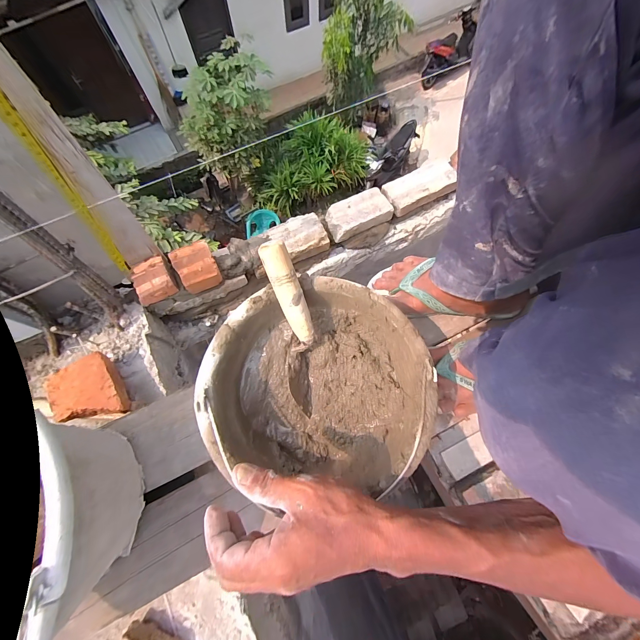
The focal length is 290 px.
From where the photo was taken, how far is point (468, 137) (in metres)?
0.25

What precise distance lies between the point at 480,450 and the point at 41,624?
1.98 metres

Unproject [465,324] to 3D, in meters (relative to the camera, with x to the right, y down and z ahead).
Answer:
(0.252, 0.008, 0.509)

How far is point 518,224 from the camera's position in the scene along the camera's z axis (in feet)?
0.99

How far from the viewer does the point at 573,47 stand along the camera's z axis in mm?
170

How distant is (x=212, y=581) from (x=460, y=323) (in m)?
0.58

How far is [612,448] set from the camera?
0.08m

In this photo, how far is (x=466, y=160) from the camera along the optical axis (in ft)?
0.87

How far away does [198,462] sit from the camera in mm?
440

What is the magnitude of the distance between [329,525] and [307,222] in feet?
2.11

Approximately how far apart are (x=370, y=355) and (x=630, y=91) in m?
0.31

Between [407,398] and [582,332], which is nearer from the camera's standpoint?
[582,332]

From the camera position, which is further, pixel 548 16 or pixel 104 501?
pixel 104 501

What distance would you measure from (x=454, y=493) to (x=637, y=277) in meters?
1.95

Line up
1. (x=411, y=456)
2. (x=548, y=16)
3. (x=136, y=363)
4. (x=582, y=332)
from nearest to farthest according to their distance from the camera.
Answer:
1. (x=582, y=332)
2. (x=548, y=16)
3. (x=411, y=456)
4. (x=136, y=363)

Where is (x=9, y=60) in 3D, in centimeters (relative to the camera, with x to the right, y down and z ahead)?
(-34.7, -29.0, 32.7)

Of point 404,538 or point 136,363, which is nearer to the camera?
point 404,538

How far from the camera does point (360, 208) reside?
753mm

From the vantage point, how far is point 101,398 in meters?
0.48

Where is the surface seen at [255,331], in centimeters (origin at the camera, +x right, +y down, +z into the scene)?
(-8.3, 1.5, 37.6)

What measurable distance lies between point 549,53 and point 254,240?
1.963ft

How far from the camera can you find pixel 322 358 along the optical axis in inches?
15.32

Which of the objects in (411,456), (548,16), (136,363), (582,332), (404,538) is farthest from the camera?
(136,363)
